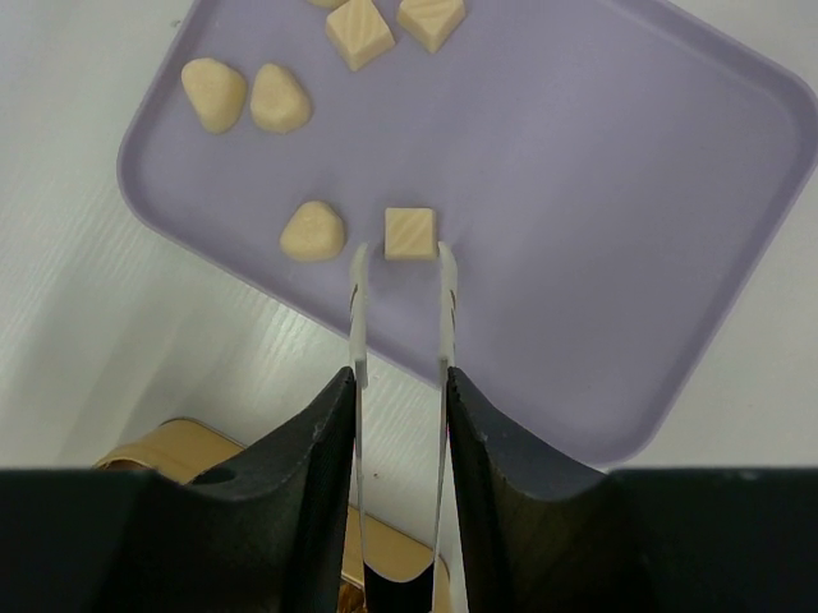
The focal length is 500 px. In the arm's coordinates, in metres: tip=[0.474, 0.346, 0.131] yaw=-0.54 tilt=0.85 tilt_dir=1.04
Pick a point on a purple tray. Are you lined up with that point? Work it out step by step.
Purple tray: pixel (611, 158)
Spot straight below the gripper: (402, 344)
Error right in the picture ~ 0.108 m
Error up in the picture ~ 0.096 m
Picture right, in the arm's axes = (cos(yaw), sin(yaw)) = (cos(-0.54), sin(-0.54)) = (0.858, -0.514)
Picture up, in the arm's axes = (-sin(yaw), cos(yaw)) = (0.514, 0.858)
Move = error right * picture right + error up * picture up = 0.108 * (0.858, -0.514) + 0.096 * (0.514, 0.858) = (0.142, 0.027) m
Goal = tip + move = (0.474, 0.346) + (0.142, 0.027) = (0.616, 0.373) m
Length of the move = sqrt(0.142**2 + 0.027**2) = 0.145 m
Lined up (within 0.02 m)? 0.145 >= 0.02, so no
